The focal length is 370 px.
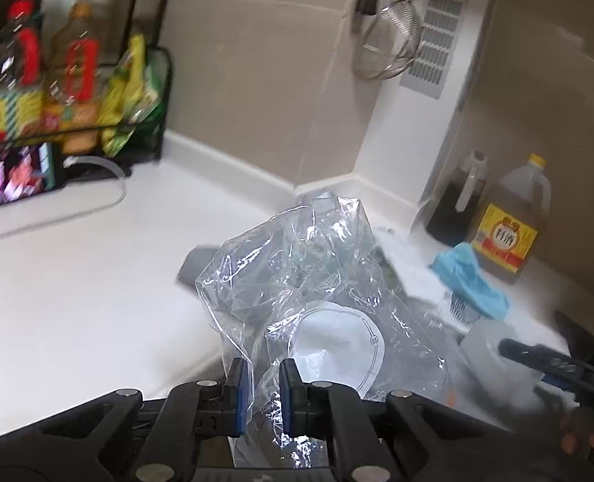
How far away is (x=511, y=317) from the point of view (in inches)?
19.43

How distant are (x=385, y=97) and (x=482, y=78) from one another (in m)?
0.251

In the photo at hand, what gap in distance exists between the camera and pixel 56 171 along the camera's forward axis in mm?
465

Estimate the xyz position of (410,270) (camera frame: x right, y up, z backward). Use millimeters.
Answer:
(151, -37, -472)

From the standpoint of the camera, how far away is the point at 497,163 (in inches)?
28.22

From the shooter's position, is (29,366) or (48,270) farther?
(48,270)

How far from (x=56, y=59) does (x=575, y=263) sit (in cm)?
108.1

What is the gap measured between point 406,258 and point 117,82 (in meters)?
0.560

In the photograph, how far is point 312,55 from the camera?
0.487 m

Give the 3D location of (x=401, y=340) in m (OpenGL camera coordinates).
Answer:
(0.064, -0.059, -0.211)

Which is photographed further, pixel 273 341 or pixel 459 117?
pixel 459 117

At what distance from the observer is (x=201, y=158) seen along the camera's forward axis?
2.057ft

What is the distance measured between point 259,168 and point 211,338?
1.115ft

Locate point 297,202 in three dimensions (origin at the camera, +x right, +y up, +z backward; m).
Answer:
(0.001, 0.059, -0.560)

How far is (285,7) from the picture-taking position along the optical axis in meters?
0.481

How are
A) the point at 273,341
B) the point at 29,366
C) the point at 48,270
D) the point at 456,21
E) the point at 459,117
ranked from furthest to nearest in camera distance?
the point at 459,117, the point at 456,21, the point at 48,270, the point at 29,366, the point at 273,341

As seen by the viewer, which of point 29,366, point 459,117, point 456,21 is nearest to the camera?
point 29,366

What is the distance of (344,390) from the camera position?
9.7cm

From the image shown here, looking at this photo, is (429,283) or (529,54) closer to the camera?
(429,283)

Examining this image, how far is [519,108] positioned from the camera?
65.6 centimetres

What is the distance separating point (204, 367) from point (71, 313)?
0.136m

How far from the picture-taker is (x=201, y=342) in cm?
31.1

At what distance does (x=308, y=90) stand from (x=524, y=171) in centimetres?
44.7
